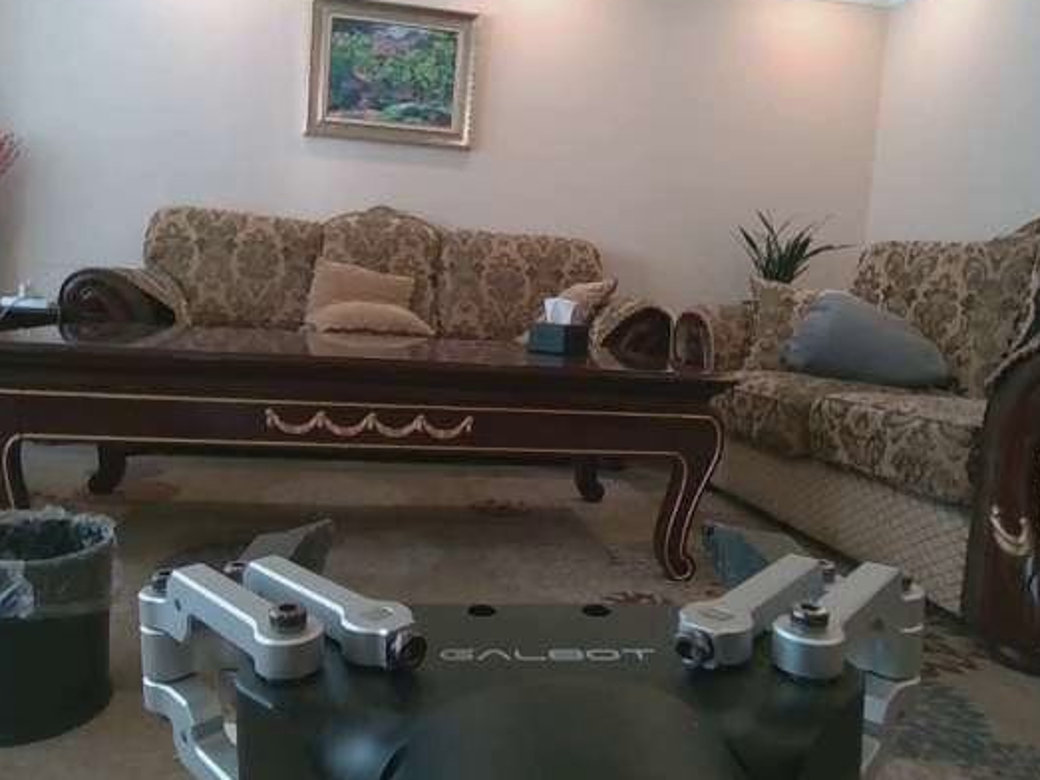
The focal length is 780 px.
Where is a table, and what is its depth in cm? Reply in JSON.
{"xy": [335, 389], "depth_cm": 170.9}
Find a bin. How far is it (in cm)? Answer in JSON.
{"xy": [26, 621], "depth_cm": 107.0}
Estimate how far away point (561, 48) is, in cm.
385.5
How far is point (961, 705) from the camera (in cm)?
135.8
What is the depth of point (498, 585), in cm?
179.9
